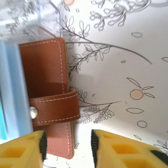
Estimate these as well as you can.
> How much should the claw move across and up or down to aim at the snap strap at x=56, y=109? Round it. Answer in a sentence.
Pointing the fingers straight at the snap strap at x=56, y=109 calls for a shift of 1 cm left and 1 cm up.
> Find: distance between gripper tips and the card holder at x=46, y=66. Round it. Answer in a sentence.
The gap between the jaw tips and the card holder at x=46, y=66 is about 5 cm.
